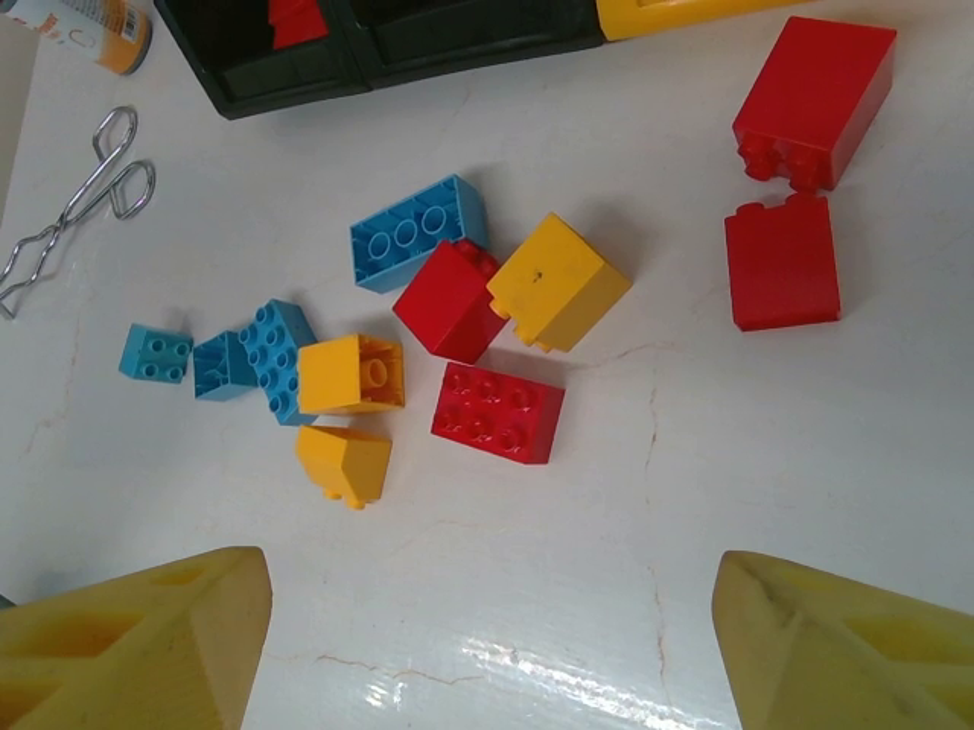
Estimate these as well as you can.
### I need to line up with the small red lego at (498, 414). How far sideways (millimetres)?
right: 3 millimeters

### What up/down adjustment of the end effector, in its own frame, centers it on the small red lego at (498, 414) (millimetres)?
down: 52 millimeters

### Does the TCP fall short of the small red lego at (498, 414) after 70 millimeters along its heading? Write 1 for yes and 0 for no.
1

